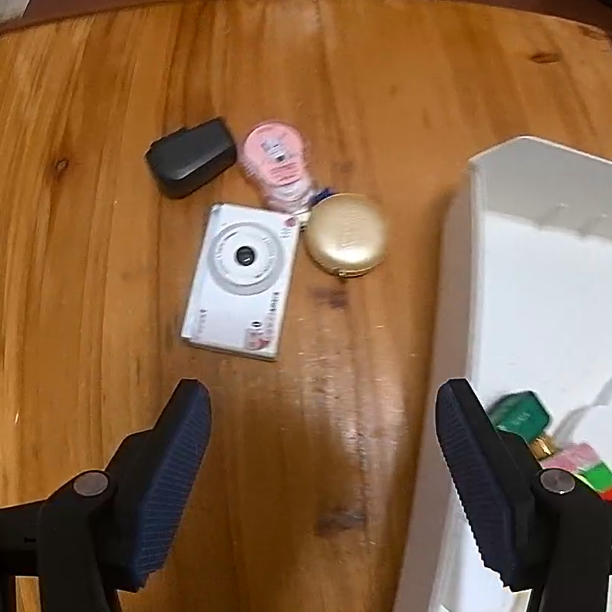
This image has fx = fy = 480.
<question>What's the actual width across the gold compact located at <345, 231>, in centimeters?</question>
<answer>Probably around 5.2 cm.</answer>
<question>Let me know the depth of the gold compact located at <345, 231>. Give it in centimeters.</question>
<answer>It's 29.4 cm away.</answer>
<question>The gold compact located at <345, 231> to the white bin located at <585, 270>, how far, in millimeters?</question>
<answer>They're about 185 mm apart.</answer>
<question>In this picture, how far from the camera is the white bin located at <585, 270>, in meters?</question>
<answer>Somewhere near 0.315 m.</answer>
